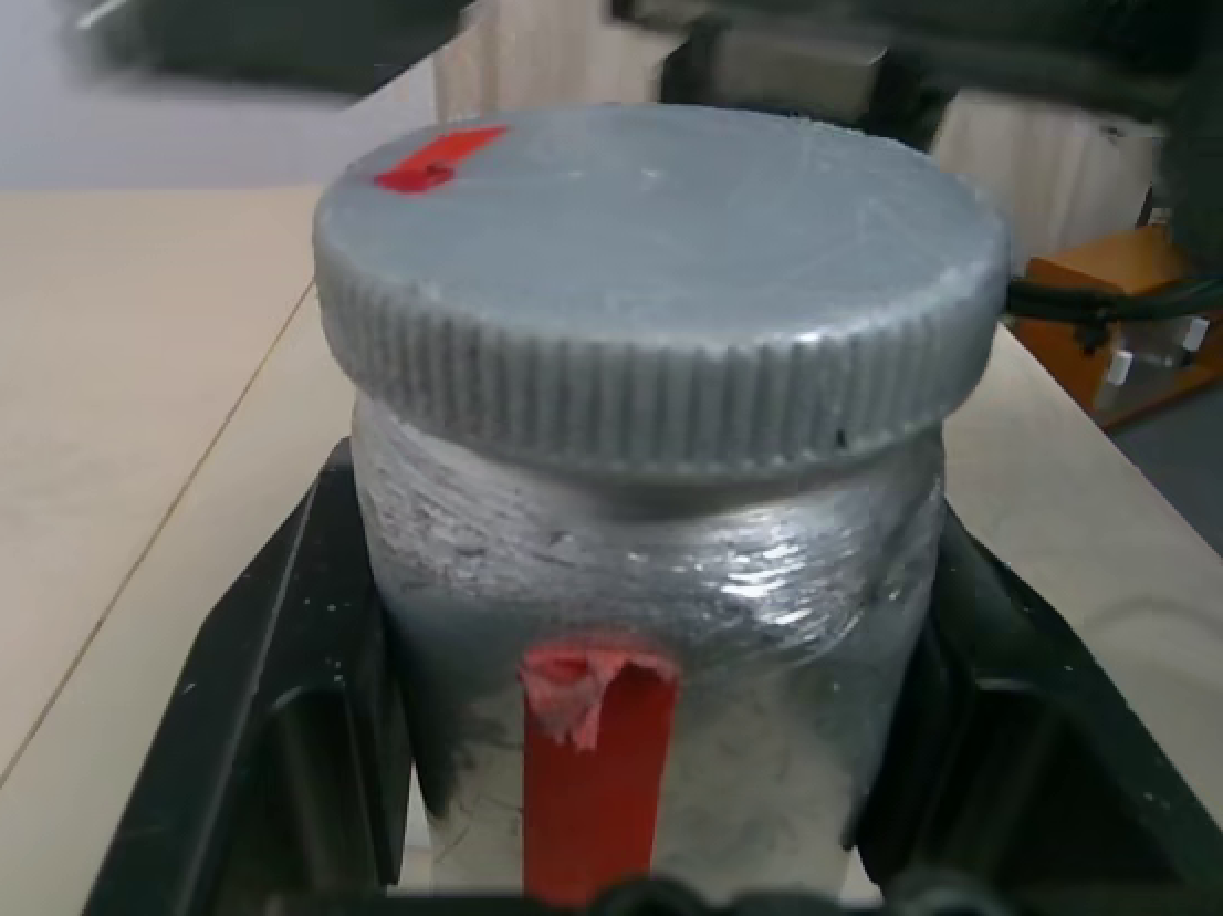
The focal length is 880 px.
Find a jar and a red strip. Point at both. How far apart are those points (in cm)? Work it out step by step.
Jar: at (587, 505), depth: about 5.4 cm
Red strip: at (430, 169), depth: about 6.6 cm
Difference in the image plane: about 2.6 cm
Depth difference = 6.6 - 5.4 = 1.2 cm
Distance = sqrt(difference in the image plane^2 + depth difference^2) = sqrt(2.6^2 + 1.2^2) = 2.9 cm
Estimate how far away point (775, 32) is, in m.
0.099
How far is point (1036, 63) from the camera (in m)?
0.090
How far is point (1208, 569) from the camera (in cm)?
29.6
